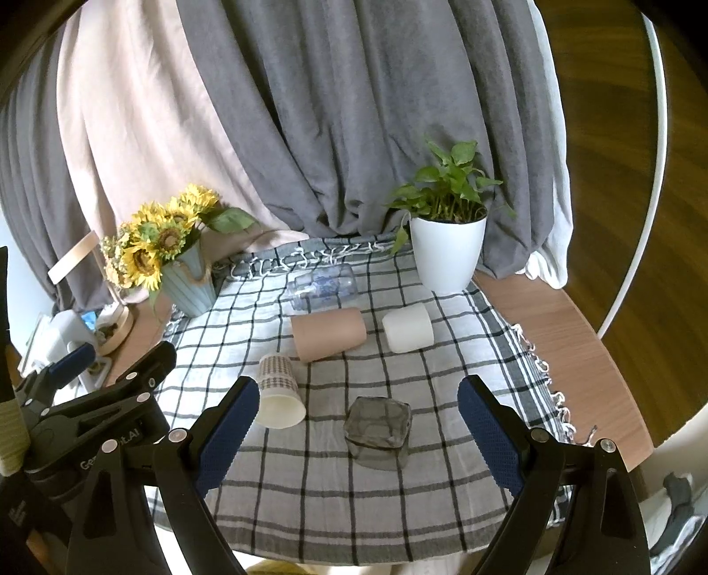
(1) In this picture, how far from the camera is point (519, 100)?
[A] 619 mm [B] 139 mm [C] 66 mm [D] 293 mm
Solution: [D] 293 mm
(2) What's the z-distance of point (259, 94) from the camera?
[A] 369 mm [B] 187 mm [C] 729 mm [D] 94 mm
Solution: [A] 369 mm
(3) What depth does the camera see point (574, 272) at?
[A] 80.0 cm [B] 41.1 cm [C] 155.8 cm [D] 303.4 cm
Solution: [B] 41.1 cm
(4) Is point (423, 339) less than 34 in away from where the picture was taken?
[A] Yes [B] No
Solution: [A] Yes
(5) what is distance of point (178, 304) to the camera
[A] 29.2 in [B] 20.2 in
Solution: [B] 20.2 in
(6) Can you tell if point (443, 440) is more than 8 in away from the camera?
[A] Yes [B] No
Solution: [A] Yes
